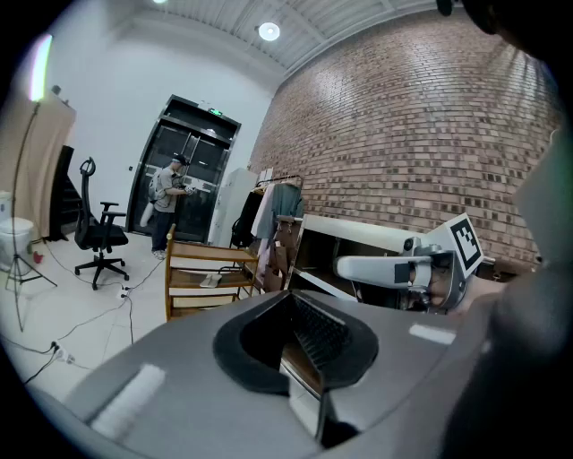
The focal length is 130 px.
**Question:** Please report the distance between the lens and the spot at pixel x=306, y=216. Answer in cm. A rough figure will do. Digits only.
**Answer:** 75

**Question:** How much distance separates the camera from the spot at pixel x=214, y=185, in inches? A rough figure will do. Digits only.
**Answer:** 118

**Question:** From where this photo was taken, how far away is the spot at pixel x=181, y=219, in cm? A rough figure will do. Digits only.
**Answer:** 265

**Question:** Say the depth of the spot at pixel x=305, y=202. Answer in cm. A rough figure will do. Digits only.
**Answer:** 150

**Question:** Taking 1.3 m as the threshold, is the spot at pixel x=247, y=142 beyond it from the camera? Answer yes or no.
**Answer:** yes

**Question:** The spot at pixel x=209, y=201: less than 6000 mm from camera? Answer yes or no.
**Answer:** yes

